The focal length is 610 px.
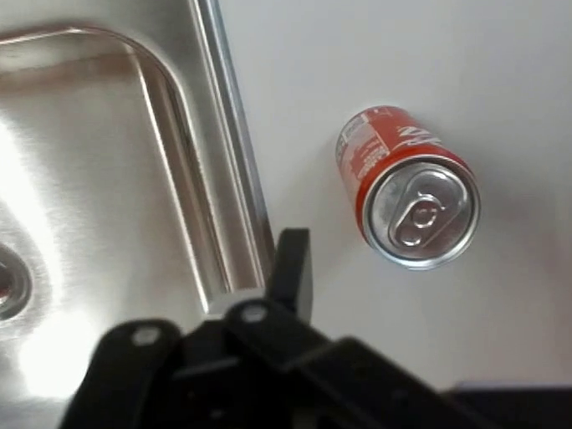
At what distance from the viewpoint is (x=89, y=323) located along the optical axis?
1.400ft

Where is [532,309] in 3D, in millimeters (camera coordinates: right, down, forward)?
(169, 66, 408)

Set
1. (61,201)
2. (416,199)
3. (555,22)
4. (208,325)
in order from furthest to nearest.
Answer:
(61,201) → (555,22) → (416,199) → (208,325)

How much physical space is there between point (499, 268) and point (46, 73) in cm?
29.8

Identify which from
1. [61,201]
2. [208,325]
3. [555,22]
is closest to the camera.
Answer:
[208,325]

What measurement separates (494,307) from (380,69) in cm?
18.1

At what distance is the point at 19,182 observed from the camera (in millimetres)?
391

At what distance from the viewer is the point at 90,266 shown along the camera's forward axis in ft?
1.340

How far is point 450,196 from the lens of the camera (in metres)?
0.271

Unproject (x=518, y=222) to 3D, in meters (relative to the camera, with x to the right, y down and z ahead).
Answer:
(0.151, 0.005, 0.383)

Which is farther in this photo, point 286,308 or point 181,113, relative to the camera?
point 181,113

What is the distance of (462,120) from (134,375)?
0.297 meters

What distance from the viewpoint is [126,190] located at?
381 millimetres

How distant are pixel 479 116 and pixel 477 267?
102 millimetres

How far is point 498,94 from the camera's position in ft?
1.152

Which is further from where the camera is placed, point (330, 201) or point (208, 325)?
point (330, 201)

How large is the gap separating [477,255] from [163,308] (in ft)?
0.690

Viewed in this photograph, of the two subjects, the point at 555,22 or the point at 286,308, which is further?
the point at 555,22

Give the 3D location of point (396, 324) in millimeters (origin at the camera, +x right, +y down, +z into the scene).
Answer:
(75, 74, 411)

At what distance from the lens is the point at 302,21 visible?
0.336 m

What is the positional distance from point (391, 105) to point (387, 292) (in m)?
0.125

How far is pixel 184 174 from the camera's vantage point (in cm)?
37.6

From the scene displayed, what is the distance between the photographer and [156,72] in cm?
34.5
